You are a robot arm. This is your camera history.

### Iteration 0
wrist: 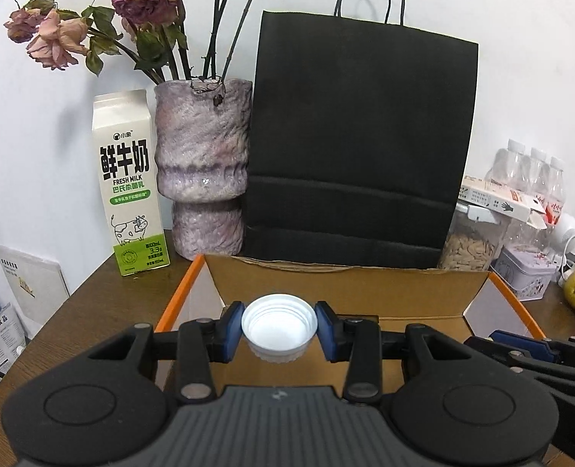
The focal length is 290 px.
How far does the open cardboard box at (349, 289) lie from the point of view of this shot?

28.1 centimeters

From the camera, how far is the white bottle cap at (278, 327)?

12.6 centimeters


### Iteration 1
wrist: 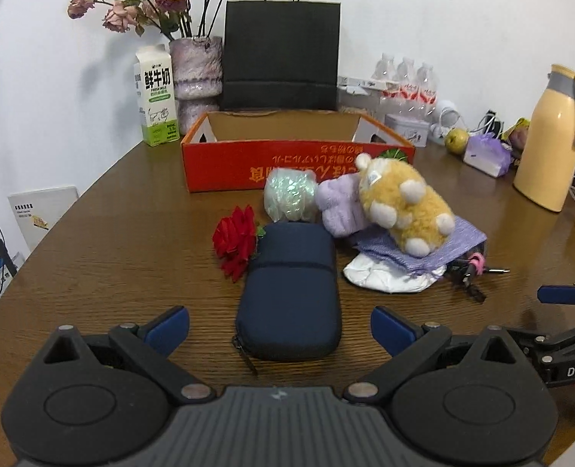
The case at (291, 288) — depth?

19.9 centimeters

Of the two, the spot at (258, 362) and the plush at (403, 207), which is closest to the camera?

the spot at (258, 362)

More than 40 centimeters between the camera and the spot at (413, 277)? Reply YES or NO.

NO


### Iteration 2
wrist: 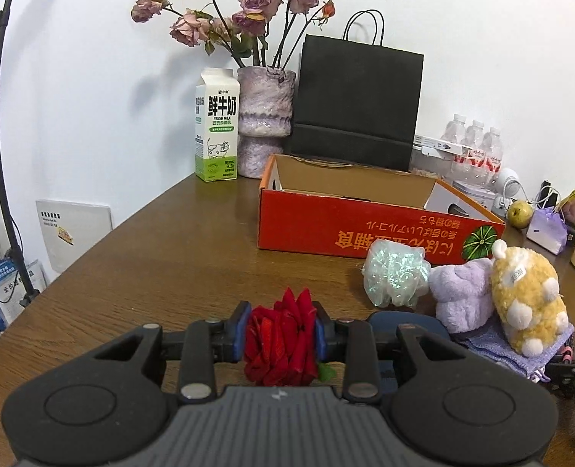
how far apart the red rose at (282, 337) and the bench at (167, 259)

20.6 centimeters

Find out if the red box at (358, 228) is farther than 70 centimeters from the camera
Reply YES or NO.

NO


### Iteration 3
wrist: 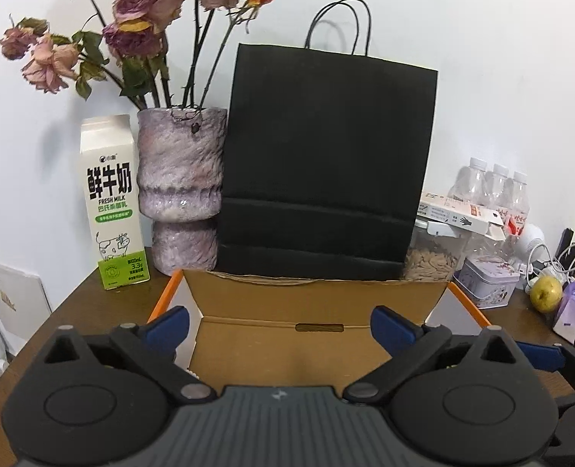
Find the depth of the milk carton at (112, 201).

30.7 centimeters

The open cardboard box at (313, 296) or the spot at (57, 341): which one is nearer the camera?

the spot at (57, 341)

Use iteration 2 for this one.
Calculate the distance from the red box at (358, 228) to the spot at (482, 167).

53.9 centimeters

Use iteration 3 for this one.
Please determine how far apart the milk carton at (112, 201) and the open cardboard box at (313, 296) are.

27.1 centimeters

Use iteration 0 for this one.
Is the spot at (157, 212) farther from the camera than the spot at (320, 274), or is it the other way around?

the spot at (157, 212)

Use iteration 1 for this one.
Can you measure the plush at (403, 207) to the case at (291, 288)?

10.6 centimeters

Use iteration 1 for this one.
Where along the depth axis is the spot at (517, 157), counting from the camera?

59.8 centimeters

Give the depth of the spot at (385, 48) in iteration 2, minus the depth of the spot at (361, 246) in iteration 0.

12.2 centimeters

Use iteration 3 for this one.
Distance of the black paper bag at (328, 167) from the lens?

33.6 centimeters

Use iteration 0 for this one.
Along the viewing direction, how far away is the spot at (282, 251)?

36.0 centimeters

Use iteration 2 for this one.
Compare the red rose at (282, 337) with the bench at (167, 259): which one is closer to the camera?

the red rose

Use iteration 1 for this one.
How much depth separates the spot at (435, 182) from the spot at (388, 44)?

15.2 centimeters

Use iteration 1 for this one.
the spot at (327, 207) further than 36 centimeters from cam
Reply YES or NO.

NO

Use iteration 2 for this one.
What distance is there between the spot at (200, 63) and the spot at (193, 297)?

62.2 centimeters

